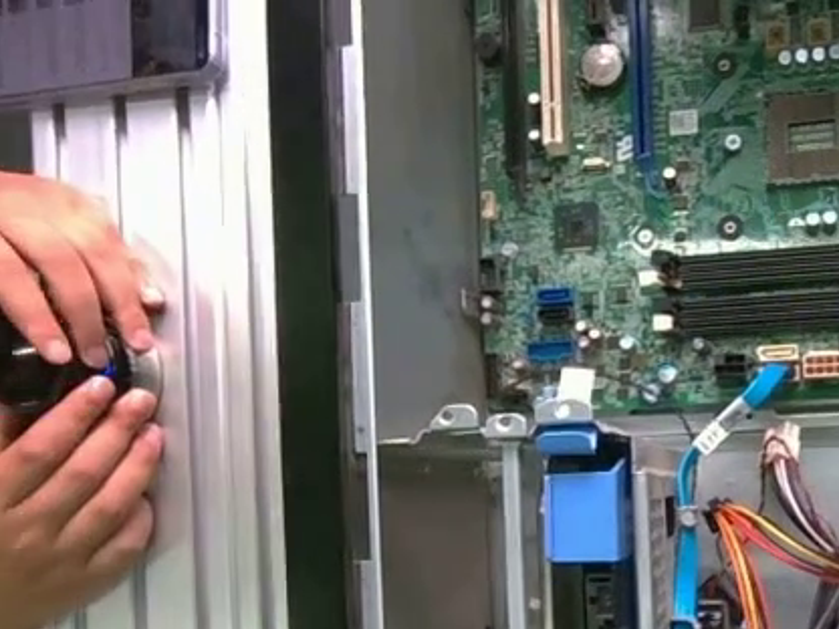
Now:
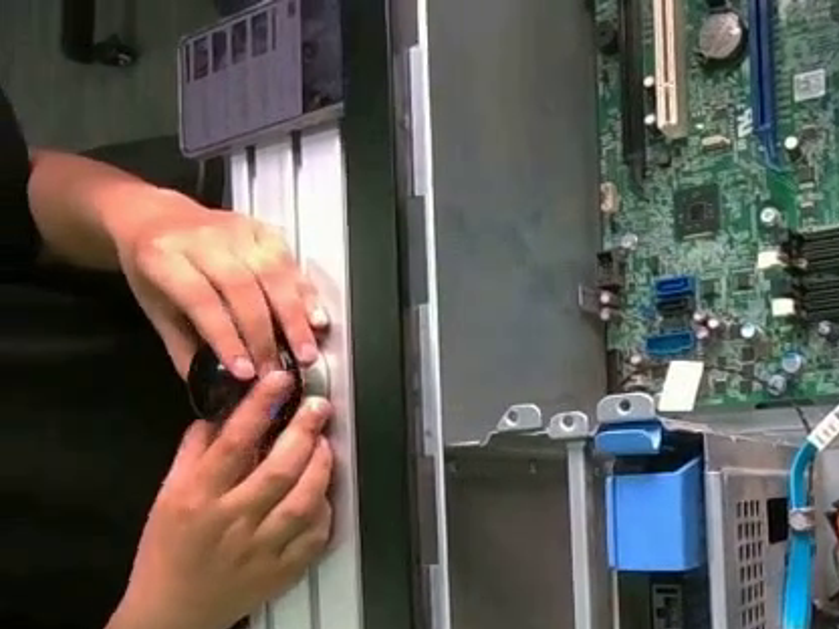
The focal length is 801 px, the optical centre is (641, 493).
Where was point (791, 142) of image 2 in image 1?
[669, 172]
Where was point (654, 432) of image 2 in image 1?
[591, 434]
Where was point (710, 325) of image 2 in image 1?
[592, 335]
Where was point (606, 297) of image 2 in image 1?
[487, 302]
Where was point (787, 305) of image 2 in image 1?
[667, 321]
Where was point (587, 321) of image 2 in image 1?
[469, 325]
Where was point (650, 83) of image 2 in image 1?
[535, 101]
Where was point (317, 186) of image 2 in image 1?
[147, 157]
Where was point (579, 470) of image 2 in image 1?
[514, 469]
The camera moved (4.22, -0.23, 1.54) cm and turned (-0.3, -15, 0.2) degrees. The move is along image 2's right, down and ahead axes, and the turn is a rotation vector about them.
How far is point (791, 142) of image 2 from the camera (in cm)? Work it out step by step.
In image 1: (669, 172)
Lens distortion: small
With the camera's turn undone = (669, 172) rotated by (0.3, 15, -0.2) degrees = (885, 152)
Parallax in x = 885 - 791 = 94 px
Pixels from centre = 885 - 641 = 244 px
Depth = (focal length * move right - pixels from centre * move ahead) / parallax = (801 * 4.22 - 244 * 1.54) / 94 = (3380.22 - 375.76) / 94 = 3004.46 / 94 = 32.0 cm
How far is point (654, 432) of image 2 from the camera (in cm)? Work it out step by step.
In image 1: (591, 434)
Lens distortion: small
With the camera's turn undone = (591, 434) rotated by (0.3, 15, -0.2) degrees = (803, 428)
Parallax in x = 803 - 654 = 149 px
Pixels from centre = 803 - 641 = 162 px
Depth = (focal length * move right - pixels from centre * move ahead) / parallax = (801 * 4.22 - 162 * 1.54) / 149 = (3380.22 - 249.48) / 149 = 3130.74 / 149 = 21.0 cm
